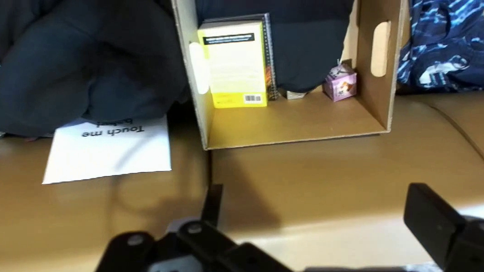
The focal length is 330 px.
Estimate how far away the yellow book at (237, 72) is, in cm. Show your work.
Real size ≈ 20.9 cm
Endpoints: (232, 18), (241, 107)
Size in the image = √((241 − 232)² + (107 − 18)²) = 89 px
Depth = focal length × real size ÷ size in the image = 330 × 20.9 ÷ 89 = 77.5 cm
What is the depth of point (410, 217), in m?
0.159
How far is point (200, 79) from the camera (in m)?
0.685
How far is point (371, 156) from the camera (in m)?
0.719
